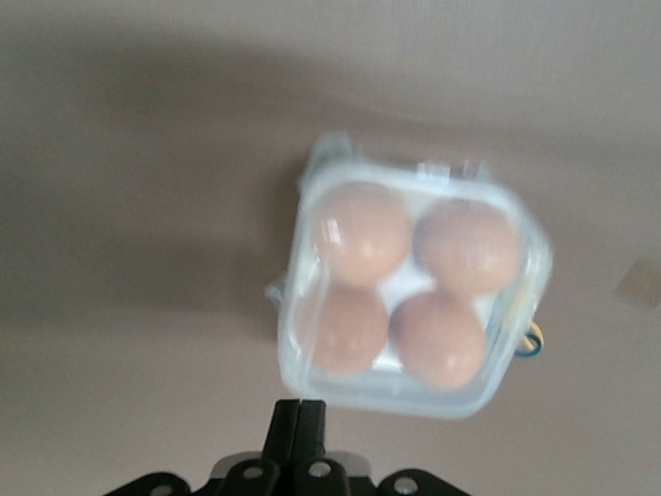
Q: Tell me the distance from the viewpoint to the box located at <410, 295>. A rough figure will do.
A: 24 cm.
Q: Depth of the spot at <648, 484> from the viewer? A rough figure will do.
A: 35 cm.
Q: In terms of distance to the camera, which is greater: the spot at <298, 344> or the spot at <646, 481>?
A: The spot at <646, 481>.
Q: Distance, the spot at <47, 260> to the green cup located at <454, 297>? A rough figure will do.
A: I'd need a view that shows the green cup, and this one doesn't.
